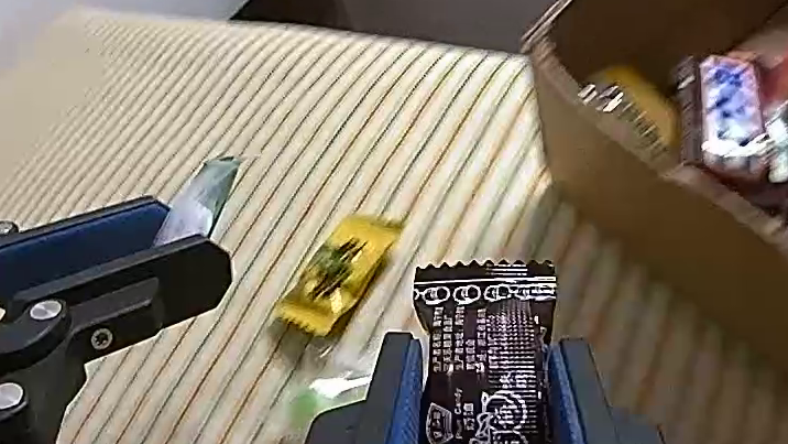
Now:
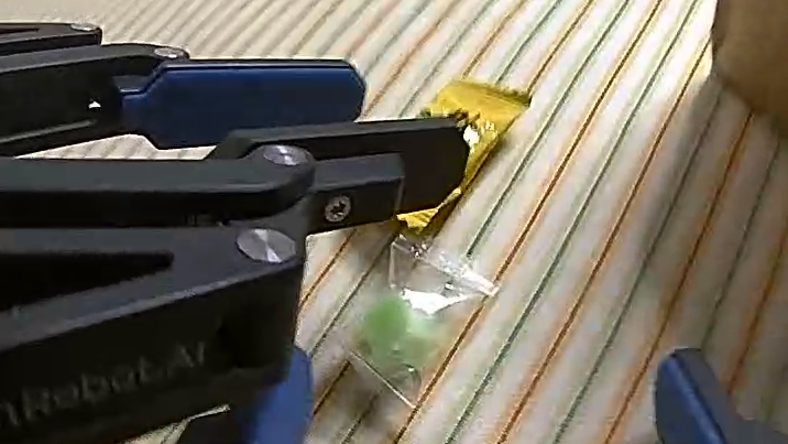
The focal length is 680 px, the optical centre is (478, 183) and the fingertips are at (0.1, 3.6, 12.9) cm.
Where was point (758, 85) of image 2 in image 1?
[580, 197]
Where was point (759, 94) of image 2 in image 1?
[583, 204]
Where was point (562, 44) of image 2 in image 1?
[431, 176]
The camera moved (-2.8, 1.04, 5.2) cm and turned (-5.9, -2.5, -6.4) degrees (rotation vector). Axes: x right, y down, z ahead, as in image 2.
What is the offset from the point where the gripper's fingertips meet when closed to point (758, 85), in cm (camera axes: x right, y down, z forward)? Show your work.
In image 1: (580, 197)
Lens distortion: too large to triangulate
Depth by eye ~ 15.5 cm
Right of the camera ~ 6.9 cm
Down from the camera ~ -2.4 cm
From the fingertips = (right, down, depth) - fingertips = (6.9, -2.4, 15.5) - (0.1, 3.6, 12.9) = (6.8, -6.0, 2.6) cm
Would the fingertips close on that exact spot? no
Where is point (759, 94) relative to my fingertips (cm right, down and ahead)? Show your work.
In image 1: (583, 204)
Lens distortion: too large to triangulate
Depth by eye ~ 15.7 cm
Right of the camera ~ 7.0 cm
Down from the camera ~ -2.2 cm
From the fingertips = (right, down, depth) - fingertips = (7.0, -2.2, 15.7) - (0.1, 3.6, 12.9) = (6.9, -5.8, 2.8) cm
Would the fingertips close on that exact spot? no
